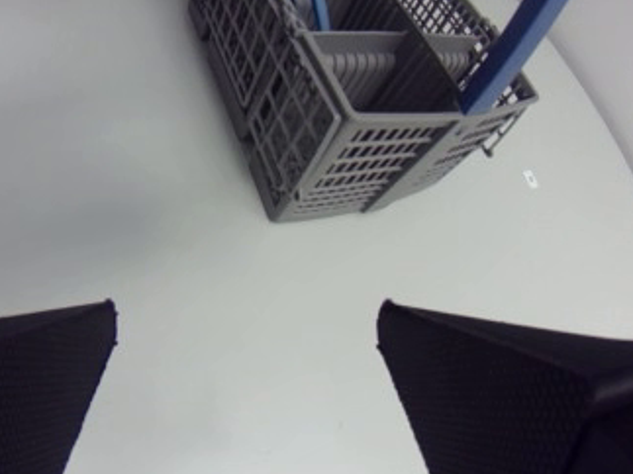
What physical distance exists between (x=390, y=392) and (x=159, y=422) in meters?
0.137

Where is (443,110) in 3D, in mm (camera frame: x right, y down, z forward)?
(67, -63, 216)

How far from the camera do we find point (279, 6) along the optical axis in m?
0.191

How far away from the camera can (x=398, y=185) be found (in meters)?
0.266

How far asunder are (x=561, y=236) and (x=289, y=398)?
30.3 centimetres

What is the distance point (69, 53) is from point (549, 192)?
1.453 ft

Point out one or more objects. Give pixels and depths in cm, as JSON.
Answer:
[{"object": "basket", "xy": [359, 85], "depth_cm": 24.6}]

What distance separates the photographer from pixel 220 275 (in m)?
0.252

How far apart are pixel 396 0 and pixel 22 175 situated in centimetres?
24.5

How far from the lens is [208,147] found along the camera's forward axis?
0.281 m

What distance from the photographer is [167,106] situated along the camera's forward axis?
11.06 inches

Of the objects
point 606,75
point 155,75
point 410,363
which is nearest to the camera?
point 410,363

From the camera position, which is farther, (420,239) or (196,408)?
(420,239)

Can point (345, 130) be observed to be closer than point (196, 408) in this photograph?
Yes

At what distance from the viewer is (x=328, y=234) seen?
0.948 ft

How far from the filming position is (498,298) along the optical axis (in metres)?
0.323

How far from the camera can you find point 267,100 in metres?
0.227

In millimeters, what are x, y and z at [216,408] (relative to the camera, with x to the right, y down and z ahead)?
(-51, 93, 223)
